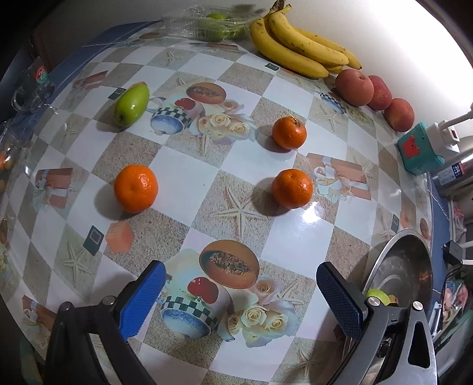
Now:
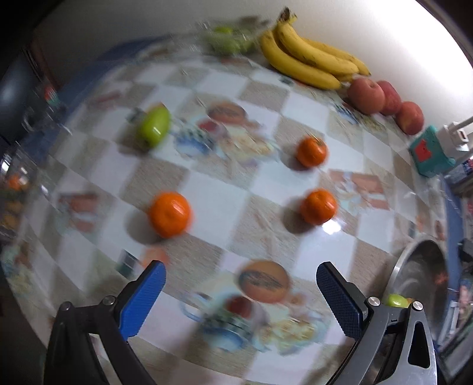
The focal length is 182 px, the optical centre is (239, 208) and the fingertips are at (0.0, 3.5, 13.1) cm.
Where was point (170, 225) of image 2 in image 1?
[135, 198]
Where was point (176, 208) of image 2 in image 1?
[142, 181]
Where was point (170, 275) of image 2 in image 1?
[134, 253]
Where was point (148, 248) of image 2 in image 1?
[113, 223]
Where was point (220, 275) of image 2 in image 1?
[184, 254]
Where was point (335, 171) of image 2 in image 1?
[314, 155]
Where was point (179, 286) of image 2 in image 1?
[141, 264]
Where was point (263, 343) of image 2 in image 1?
[229, 331]
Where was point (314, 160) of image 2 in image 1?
[290, 140]
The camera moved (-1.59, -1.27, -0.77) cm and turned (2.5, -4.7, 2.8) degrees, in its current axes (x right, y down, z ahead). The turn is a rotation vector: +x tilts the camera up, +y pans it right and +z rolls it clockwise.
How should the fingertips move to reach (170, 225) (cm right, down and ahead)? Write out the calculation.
Match in image 1: (135, 198)
Lens distortion: too large to triangulate
Estimated depth ≈ 13.8 cm
Right of the camera ≈ -5.5 cm
Down from the camera ≈ 1.3 cm
From the fingertips = (right, down, depth) - fingertips = (-5.5, 1.3, 13.8) - (0.0, 3.5, 13.1) = (-5.5, -2.2, 0.7) cm
Between the fingers? no
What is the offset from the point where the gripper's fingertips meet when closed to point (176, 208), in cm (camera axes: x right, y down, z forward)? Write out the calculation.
Match in image 1: (142, 181)
Lens distortion: too large to triangulate
Estimated depth ≈ 14.0 cm
Right of the camera ≈ -5.1 cm
Down from the camera ≈ 0.0 cm
From the fingertips = (right, down, depth) - fingertips = (-5.1, 0.0, 14.0) - (0.0, 3.5, 13.1) = (-5.1, -3.5, 0.9) cm
Between the fingers? no
